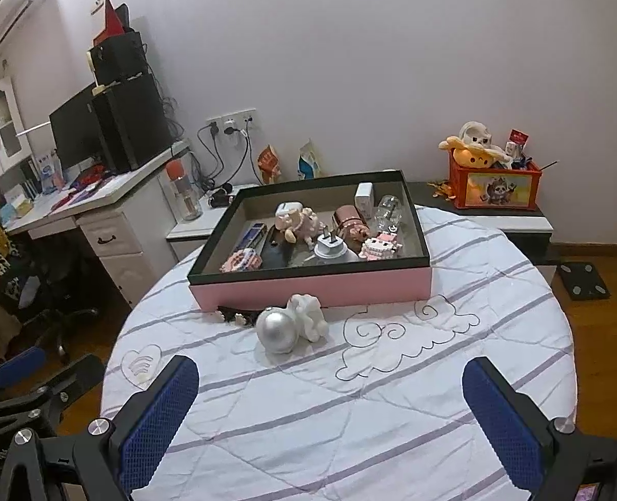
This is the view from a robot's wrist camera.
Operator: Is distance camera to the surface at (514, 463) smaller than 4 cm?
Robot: No
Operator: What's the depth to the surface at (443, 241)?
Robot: The depth is 40.8 cm.
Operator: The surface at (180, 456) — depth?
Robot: Estimated at 23.0 cm.
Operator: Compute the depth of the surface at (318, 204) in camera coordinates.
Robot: I'd say 53.5 cm.
